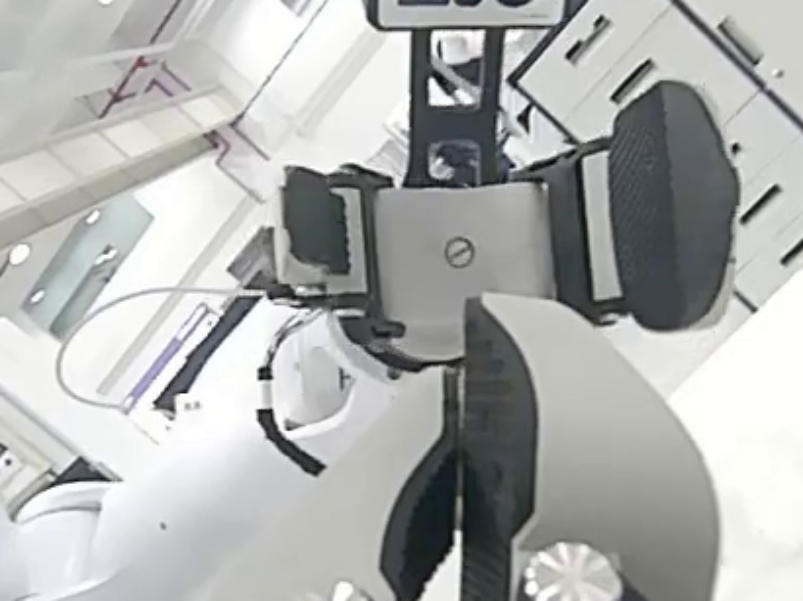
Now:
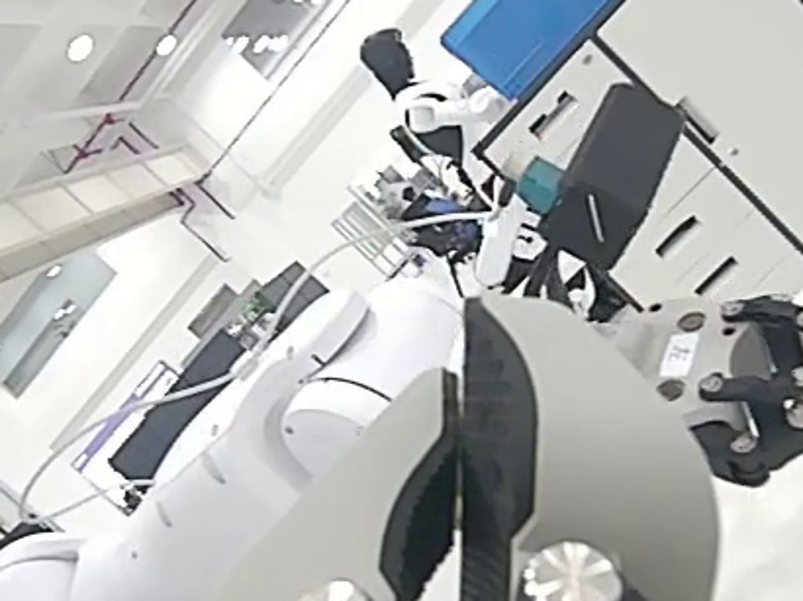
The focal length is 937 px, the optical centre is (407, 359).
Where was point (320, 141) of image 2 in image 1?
[353, 77]
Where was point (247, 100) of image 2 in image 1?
[279, 38]
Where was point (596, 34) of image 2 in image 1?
out of view
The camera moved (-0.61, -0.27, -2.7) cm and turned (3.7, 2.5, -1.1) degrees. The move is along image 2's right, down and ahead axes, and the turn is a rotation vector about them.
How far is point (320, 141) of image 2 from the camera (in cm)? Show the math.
Same point in image 1: (353, 77)
Lens distortion: small
Corrected for the turn = (353, 77) rotated by (-3.7, -2.5, 1.1) degrees = (318, 140)
Shift in x = 318 - 320 = -2 px, too small to triangulate
Depth by eye ≈ 579.2 cm
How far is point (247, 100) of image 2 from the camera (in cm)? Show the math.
Same point in image 1: (279, 38)
Lens distortion: small
Corrected for the turn = (279, 38) rotated by (-3.7, -2.5, 1.1) degrees = (246, 100)
Shift in x = 246 - 247 = -1 px, too small to triangulate
Depth by eye ≈ 616.7 cm
